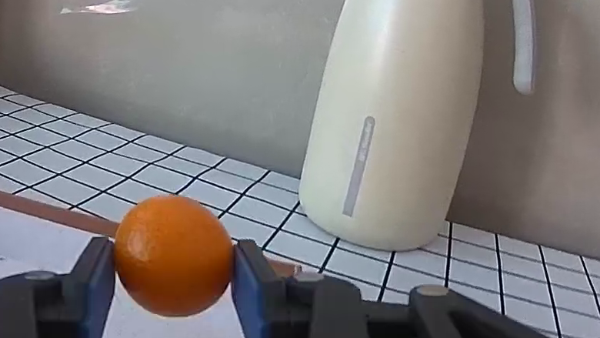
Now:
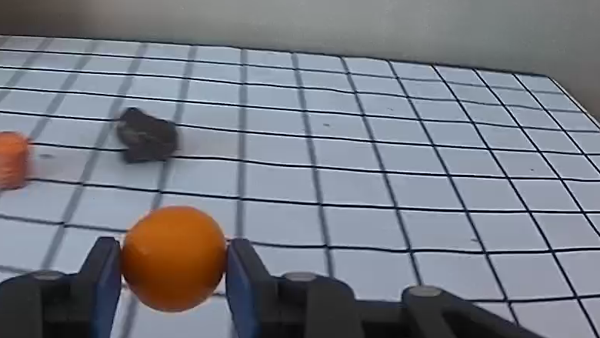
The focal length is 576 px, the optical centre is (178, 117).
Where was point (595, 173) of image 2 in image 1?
out of view
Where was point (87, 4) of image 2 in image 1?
[527, 205]
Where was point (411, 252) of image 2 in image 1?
out of view
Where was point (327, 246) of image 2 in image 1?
out of view
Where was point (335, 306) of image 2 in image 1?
on the gripper
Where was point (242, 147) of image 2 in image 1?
out of view
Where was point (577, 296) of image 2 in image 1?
out of view
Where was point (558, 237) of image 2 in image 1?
out of view
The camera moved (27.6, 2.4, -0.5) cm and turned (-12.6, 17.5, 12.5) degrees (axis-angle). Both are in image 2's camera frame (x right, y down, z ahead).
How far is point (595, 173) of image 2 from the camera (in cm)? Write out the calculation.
Same point in image 1: out of view, so can't triangulate
Depth ≈ 35.5 cm
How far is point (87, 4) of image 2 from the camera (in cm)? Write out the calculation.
Same point in image 1: (527, 205)
Lens distortion: too large to triangulate
Depth ≈ 58.3 cm
